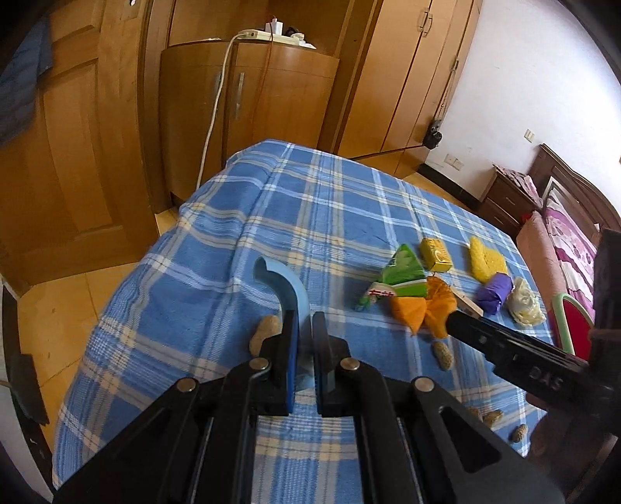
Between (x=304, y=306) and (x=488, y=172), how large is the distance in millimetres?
2303

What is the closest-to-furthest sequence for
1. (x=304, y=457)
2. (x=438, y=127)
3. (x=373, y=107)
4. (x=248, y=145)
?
1. (x=304, y=457)
2. (x=248, y=145)
3. (x=373, y=107)
4. (x=438, y=127)

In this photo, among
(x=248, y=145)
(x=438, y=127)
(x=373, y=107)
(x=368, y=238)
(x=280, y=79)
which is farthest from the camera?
(x=438, y=127)

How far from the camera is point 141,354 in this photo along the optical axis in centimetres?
11.9

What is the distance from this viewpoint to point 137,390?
0.10 metres

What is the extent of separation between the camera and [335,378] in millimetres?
72

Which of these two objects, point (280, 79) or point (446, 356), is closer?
point (446, 356)

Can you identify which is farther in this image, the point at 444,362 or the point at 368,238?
the point at 368,238

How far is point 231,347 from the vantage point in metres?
0.14

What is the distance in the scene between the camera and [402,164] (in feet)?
5.01

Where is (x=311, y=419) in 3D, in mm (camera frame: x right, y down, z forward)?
(2, 100, 123)

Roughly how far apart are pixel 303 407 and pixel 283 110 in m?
0.75

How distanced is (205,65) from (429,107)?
1386mm

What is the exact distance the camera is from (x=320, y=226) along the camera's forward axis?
24.8 cm

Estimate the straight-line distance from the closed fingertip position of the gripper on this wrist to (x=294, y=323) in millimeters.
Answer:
26

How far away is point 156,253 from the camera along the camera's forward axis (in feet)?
0.55

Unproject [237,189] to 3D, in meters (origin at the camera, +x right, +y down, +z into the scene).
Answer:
(-0.080, -0.077, 0.258)

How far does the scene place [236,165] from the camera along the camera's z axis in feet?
0.96

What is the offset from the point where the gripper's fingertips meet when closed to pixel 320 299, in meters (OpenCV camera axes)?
(0.010, -0.001, 0.056)

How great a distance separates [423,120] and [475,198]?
1004 millimetres

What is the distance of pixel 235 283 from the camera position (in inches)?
6.61

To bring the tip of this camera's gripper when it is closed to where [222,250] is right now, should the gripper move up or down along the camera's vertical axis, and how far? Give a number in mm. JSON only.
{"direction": "up", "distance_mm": 40}

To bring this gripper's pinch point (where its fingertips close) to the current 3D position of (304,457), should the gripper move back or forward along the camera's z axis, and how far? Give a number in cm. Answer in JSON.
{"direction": "back", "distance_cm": 2.6}

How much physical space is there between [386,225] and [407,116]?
1163 mm

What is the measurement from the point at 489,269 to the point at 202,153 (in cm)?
84.3

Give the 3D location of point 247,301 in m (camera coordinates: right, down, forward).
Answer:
(-0.043, 0.032, 0.164)
